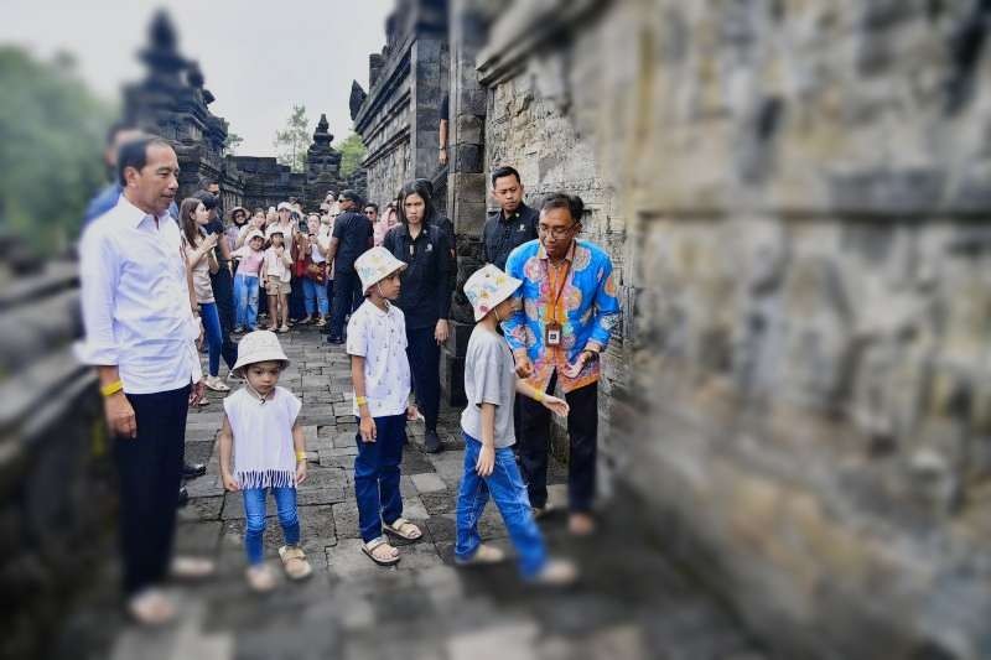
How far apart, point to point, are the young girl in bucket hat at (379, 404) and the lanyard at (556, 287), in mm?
Around 912 mm
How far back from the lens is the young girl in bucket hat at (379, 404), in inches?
Around 151.1 in
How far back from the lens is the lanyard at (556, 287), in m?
Around 3.923 m
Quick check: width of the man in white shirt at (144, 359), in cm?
Around 38.9 cm
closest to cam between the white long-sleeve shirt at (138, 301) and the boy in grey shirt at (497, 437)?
The white long-sleeve shirt
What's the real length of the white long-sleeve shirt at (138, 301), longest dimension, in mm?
Around 673 mm
